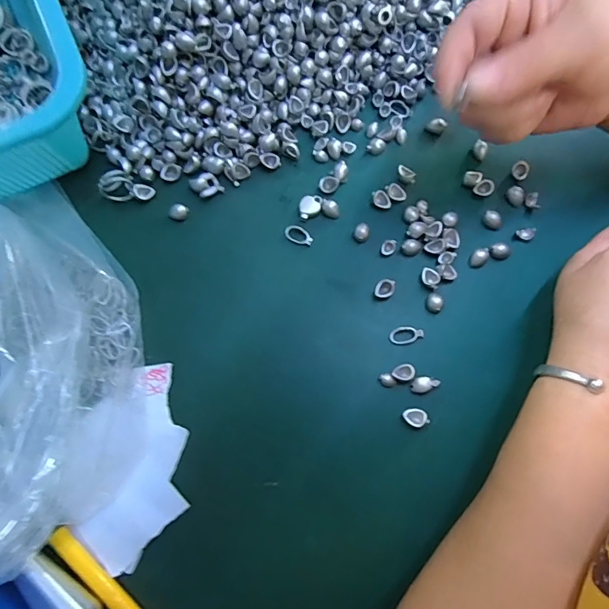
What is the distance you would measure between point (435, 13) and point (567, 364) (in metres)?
0.245

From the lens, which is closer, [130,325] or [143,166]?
[130,325]

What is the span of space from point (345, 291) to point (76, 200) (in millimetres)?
183

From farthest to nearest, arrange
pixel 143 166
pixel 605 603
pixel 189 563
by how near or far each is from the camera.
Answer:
pixel 143 166 > pixel 189 563 > pixel 605 603

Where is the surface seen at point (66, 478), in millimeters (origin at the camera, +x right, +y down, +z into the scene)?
(-124, 90, 219)

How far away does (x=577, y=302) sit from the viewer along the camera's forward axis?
0.208 meters

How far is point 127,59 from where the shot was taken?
0.271m

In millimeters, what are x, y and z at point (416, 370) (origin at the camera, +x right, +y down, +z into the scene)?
(66, 39, 246)

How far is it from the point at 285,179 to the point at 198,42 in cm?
9.8

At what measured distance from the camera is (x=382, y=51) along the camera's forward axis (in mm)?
290

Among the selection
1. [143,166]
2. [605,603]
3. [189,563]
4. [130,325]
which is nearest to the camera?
[605,603]

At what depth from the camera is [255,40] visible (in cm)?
27.5

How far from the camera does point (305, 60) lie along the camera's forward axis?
274 millimetres

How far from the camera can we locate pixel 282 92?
28.2cm

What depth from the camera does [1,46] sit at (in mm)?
293

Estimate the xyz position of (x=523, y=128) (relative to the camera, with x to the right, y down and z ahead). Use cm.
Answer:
(12.0, -9.7, 23.1)

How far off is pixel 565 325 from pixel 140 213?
0.836 ft

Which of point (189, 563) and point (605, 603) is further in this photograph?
point (189, 563)

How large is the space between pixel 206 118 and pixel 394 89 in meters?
0.130

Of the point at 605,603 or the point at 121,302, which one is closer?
the point at 605,603

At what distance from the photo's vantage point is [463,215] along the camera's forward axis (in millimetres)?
274

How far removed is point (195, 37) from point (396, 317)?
0.212 metres

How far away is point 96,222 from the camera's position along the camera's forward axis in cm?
27.0
